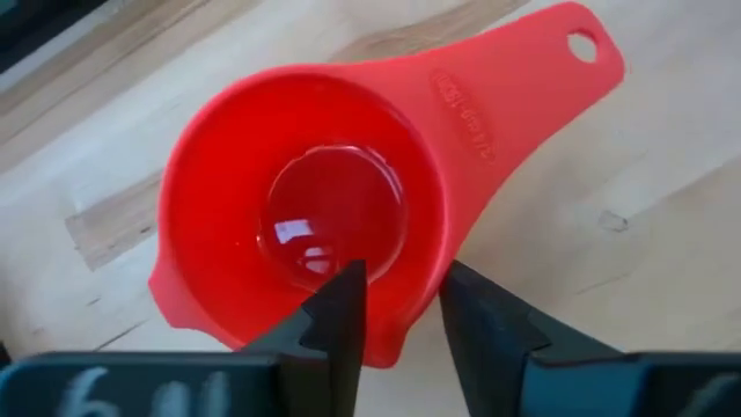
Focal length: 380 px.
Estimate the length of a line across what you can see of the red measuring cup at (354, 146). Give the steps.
Actual size ≈ 6.5 cm
Edges: (261, 72), (465, 235)
Size in pixels = sqrt((465 - 261)^2 + (235 - 72)^2) = 261 px
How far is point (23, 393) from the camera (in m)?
0.036
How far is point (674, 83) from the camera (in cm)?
13.4
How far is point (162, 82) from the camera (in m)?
0.153
